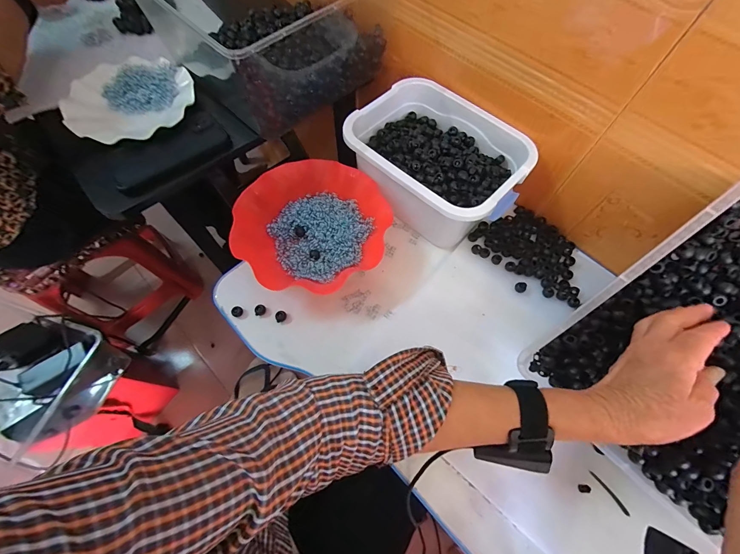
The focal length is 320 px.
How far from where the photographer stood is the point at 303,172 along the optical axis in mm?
516

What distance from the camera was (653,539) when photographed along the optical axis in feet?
0.936

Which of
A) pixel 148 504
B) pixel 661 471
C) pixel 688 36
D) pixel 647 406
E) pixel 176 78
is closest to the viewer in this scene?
pixel 148 504

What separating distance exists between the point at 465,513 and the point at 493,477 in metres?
0.052

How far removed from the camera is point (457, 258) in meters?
0.504

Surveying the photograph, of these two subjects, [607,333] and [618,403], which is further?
[607,333]

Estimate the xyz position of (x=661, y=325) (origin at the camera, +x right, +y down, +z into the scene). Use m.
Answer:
(0.275, 0.046, 0.302)

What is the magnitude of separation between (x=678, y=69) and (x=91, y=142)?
2.321 feet

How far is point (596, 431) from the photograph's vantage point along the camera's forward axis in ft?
0.849

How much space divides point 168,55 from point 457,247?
563mm

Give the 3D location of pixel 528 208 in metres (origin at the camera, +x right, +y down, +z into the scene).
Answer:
(0.274, -0.118, 0.555)

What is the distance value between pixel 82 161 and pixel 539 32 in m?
0.646

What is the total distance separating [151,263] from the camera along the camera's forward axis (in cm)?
103.8

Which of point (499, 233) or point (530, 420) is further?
point (499, 233)

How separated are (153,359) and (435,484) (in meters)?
1.078

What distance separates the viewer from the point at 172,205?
0.480 meters

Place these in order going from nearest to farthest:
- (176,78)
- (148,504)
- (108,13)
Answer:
(148,504) → (176,78) → (108,13)

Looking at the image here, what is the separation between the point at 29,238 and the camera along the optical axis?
0.655m

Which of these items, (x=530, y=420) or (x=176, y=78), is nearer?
(x=530, y=420)

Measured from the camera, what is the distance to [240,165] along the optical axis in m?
1.349

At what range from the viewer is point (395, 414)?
0.846ft

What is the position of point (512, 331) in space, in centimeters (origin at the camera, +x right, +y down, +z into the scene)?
(20.4, 7.8, 45.9)

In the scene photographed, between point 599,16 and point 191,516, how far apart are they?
21.30 inches
